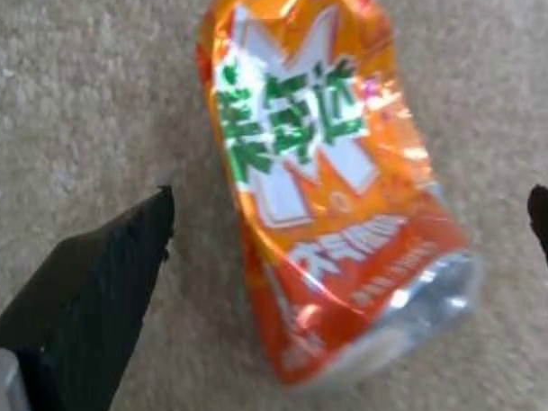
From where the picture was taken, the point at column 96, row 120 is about 16 cm away.
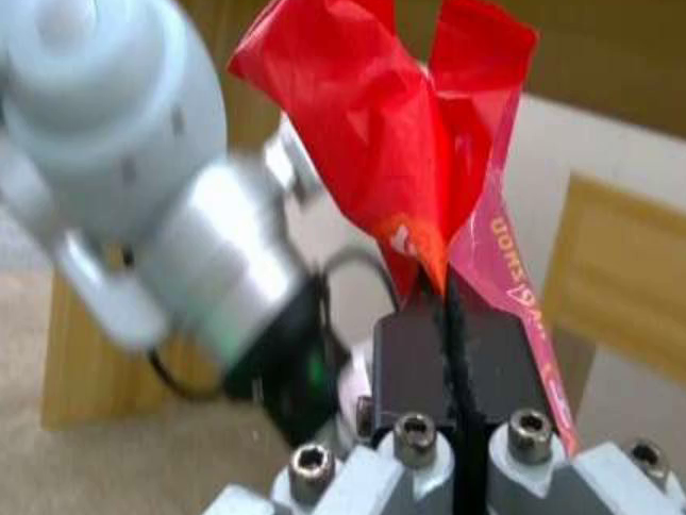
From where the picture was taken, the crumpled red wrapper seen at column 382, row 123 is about 13 cm away.
